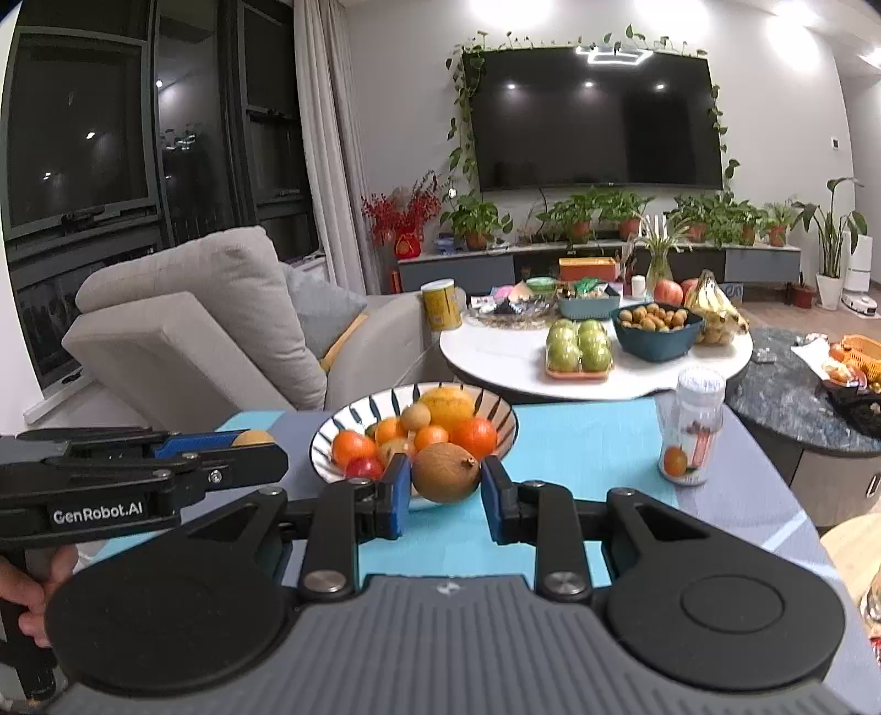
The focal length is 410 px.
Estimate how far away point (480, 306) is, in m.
1.131
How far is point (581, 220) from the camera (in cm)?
220.6
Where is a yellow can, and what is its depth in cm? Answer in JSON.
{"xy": [439, 293], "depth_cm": 101.4}
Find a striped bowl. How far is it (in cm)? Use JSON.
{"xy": [386, 403], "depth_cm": 41.9}
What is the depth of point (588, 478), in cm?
30.7
